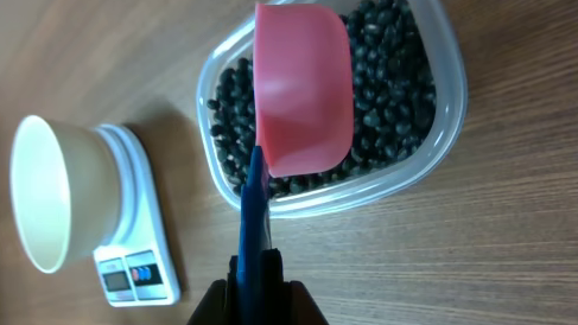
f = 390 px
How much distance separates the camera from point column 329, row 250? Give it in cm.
It's 29.3 centimeters away.
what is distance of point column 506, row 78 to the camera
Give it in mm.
Roughly 215 millimeters.
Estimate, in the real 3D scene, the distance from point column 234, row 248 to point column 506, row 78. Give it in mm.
Best guess: 253 millimeters.
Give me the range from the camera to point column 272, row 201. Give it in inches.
Its depth is about 9.3 inches.
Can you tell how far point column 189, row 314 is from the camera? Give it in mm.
The camera is 407 millimeters from point column 189, row 314.
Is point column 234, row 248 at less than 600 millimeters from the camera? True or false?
True
